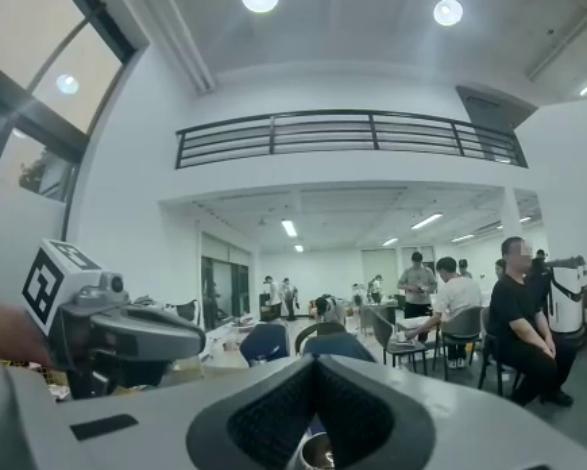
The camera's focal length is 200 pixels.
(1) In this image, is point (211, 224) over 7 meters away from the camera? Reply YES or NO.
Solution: NO
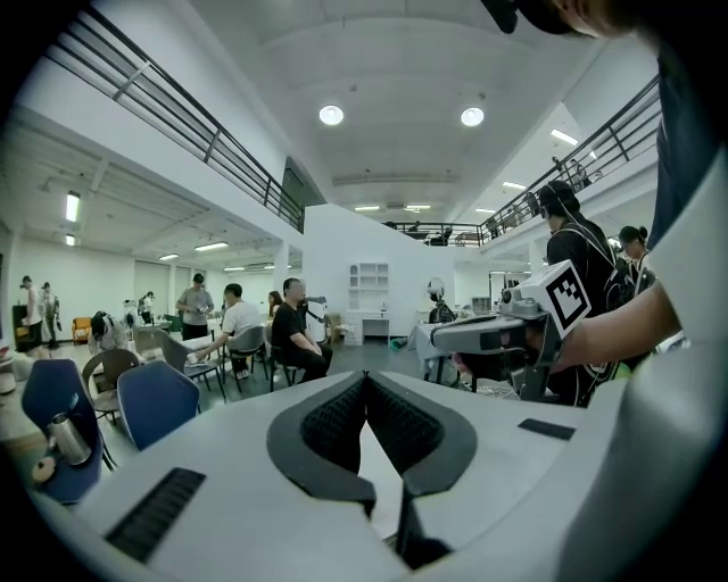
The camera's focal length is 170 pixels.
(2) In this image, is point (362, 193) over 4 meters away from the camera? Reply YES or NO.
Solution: YES
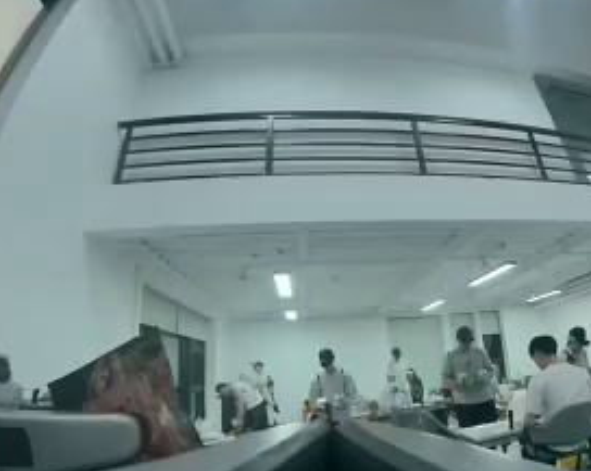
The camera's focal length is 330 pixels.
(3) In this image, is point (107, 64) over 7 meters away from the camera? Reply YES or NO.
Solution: NO
